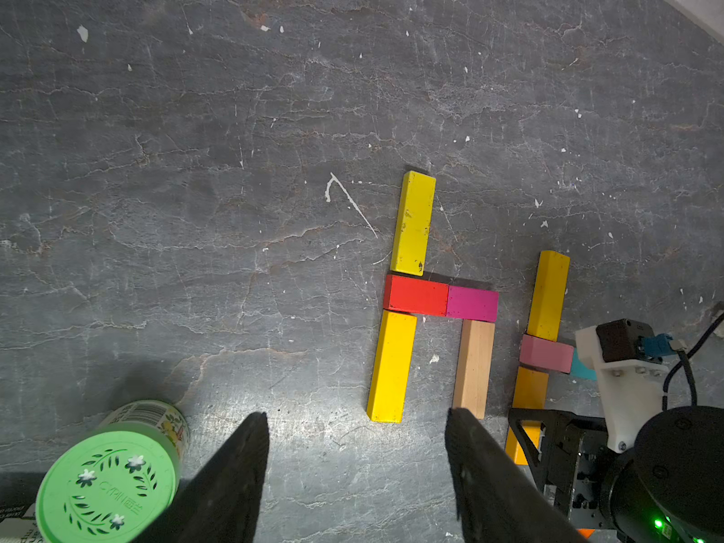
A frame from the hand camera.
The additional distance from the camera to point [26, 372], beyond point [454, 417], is 11.0 cm.
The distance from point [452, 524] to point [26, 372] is 37.4 cm.
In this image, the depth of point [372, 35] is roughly 28.2 cm.
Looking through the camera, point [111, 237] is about 21.7 cm away.
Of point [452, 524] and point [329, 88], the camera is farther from point [452, 524].
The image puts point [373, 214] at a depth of 28.3 cm.
